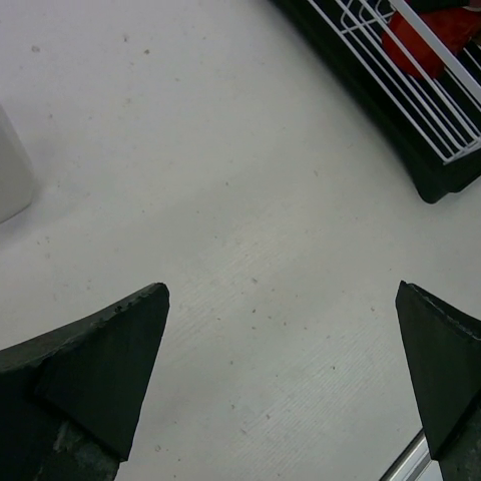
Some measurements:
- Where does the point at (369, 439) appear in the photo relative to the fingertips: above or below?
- below
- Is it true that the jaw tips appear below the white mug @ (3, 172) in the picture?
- yes
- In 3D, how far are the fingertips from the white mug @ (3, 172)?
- roughly 0.256m
